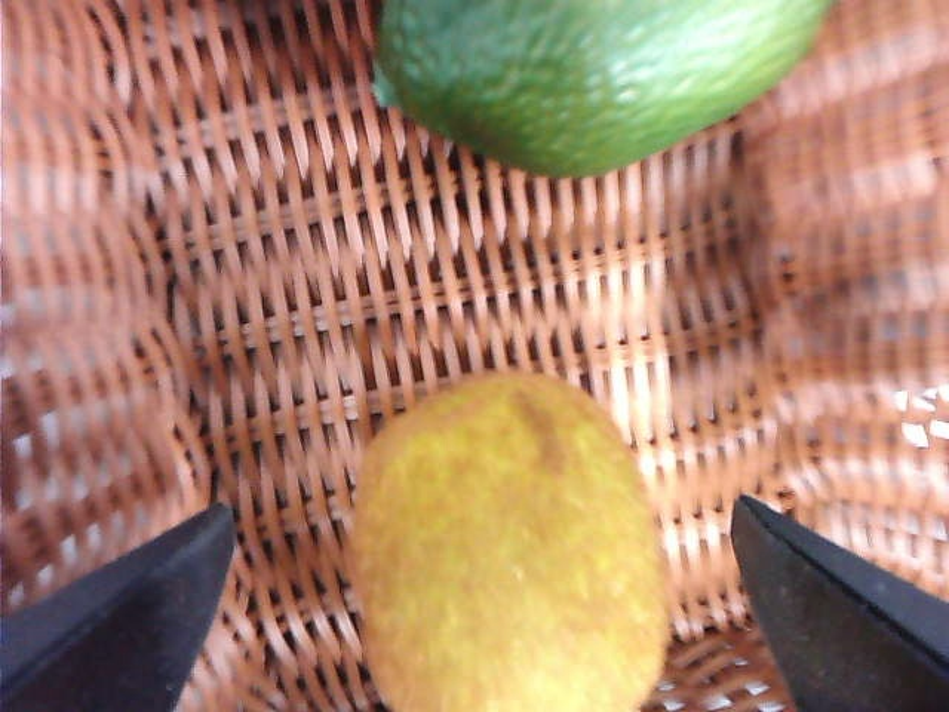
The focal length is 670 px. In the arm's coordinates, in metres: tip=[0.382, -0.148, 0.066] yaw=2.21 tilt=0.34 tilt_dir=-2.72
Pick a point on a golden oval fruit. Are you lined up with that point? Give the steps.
Golden oval fruit: pixel (512, 551)
Where the gripper would land: (491, 518)
Error right in the image ≈ 0.001 m
Error up in the image ≈ 0.000 m
Image right, in the arm's axes = (cos(yaw), sin(yaw)) = (cos(2.21), sin(2.21)) = (-0.597, 0.803)
Image up, in the arm's axes = (-sin(yaw), cos(yaw)) = (-0.803, -0.597)
Move = error right × image right + error up × image up = 0.001 × (-0.597, 0.803) + 0.000 × (-0.803, -0.597) = (-0.001, 0.001) m
New position = tip + move = (0.382, -0.148) + (-0.001, 0.001) = (0.381, -0.147) m
Length of the move = √((-0.001)² + 0.001²) = 0.001 m
Lined up (within 0.02 m)? 0.001 < 0.02, so yes
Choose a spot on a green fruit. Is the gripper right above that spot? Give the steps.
Green fruit: pixel (593, 76)
Where the gripper would land: (491, 518)
Error right in the image ≈ 0.014 m
Error up in the image ≈ 0.073 m
Image right, in the arm's axes = (cos(yaw), sin(yaw)) = (cos(2.21), sin(2.21)) = (-0.597, 0.803)
Image up, in the arm's axes = (-sin(yaw), cos(yaw)) = (-0.803, -0.597)
Move = error right × image right + error up × image up = 0.014 × (-0.597, 0.803) + 0.073 × (-0.803, -0.597) = (-0.067, -0.032) m
New position = tip + move = (0.382, -0.148) + (-0.067, -0.032) = (0.315, -0.180) m
Length of the move = √((-0.067)² + (-0.032)²) = 0.074 m
Lined up (within 0.02 m)? 0.074 ≥ 0.02, so no
